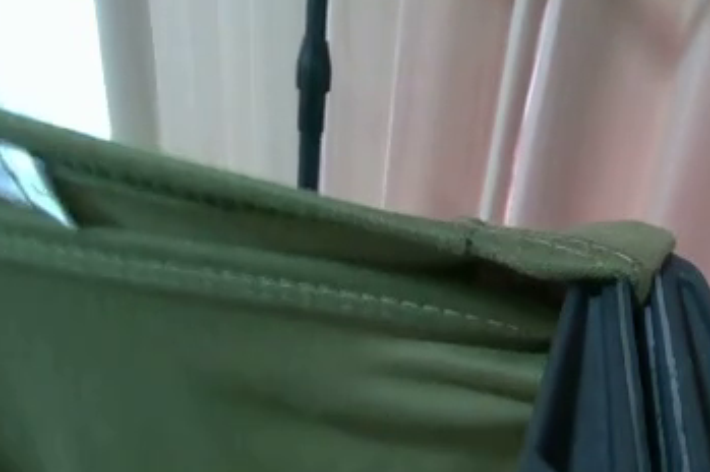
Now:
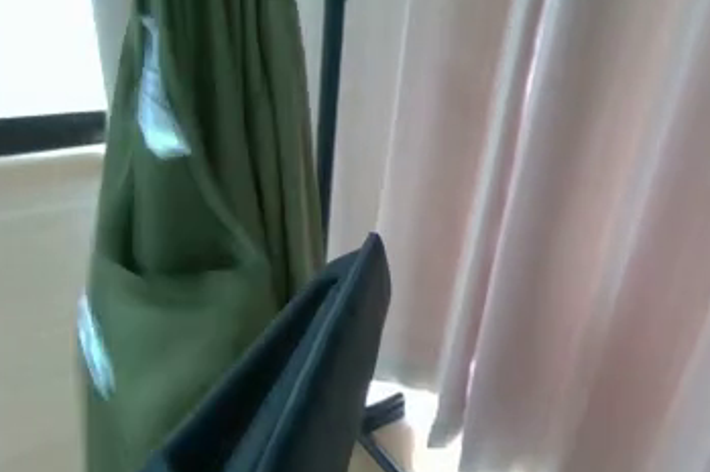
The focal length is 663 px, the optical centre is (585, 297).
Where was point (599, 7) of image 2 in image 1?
[575, 139]
